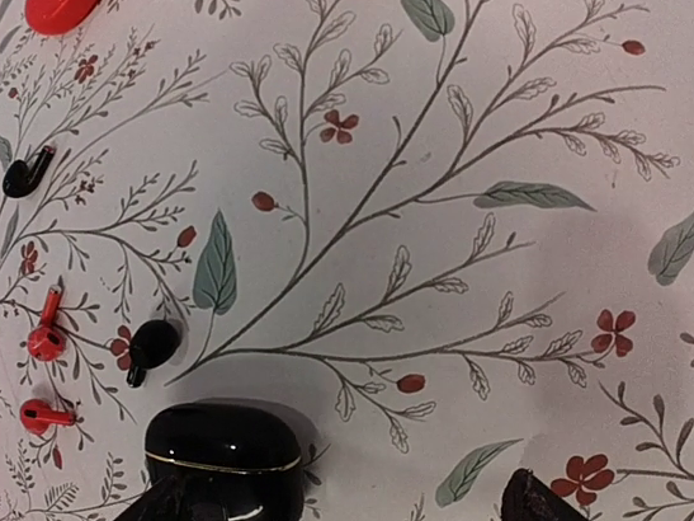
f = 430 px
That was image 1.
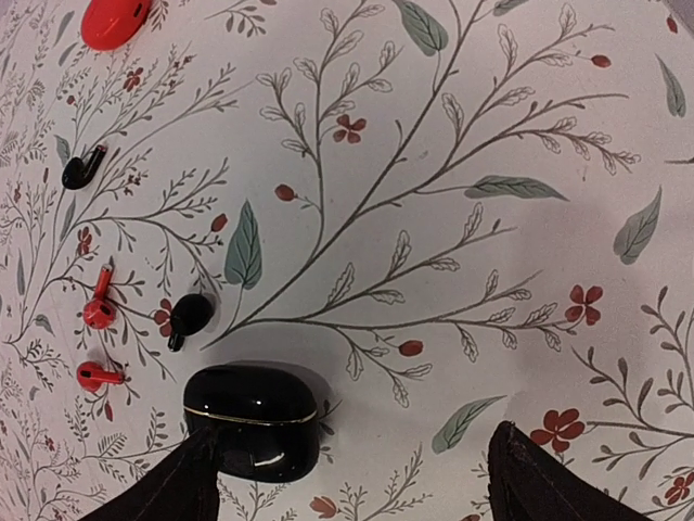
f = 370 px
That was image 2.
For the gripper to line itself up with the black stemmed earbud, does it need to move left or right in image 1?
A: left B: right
A: left
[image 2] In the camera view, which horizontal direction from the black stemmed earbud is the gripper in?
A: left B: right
B: right
